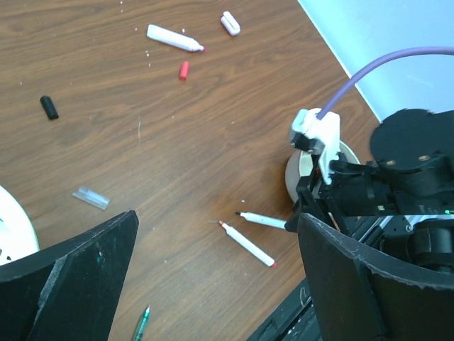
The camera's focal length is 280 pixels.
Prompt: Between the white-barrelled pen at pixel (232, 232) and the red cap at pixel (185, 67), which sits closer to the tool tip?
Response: The white-barrelled pen

